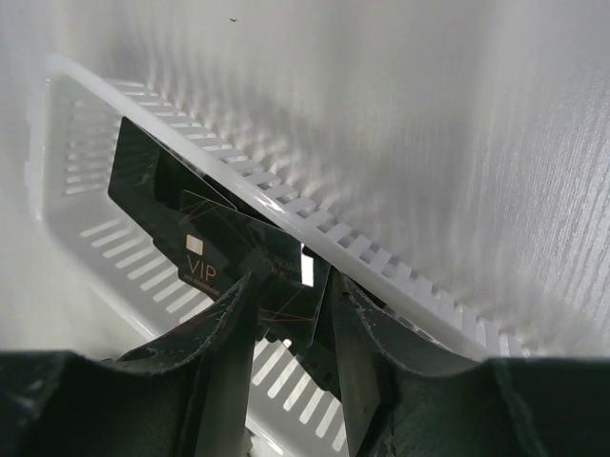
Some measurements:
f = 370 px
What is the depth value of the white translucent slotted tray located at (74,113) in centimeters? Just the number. 18.4
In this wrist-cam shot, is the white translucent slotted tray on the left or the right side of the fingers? left
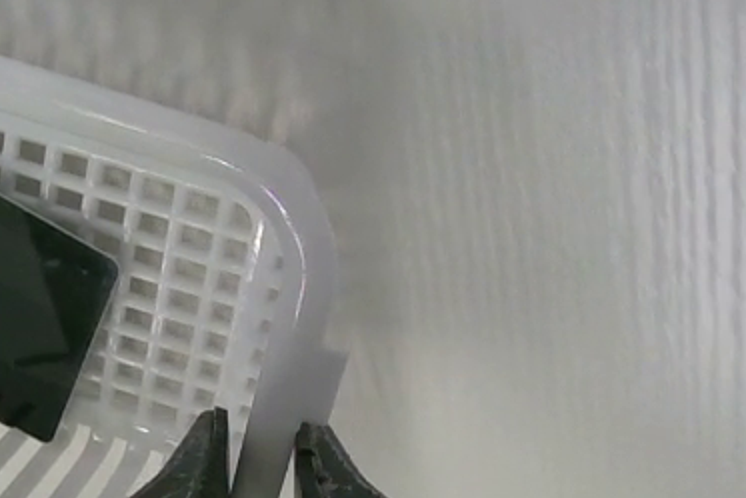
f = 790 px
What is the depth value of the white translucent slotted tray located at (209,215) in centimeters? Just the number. 17.6
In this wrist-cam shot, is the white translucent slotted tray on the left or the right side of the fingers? left
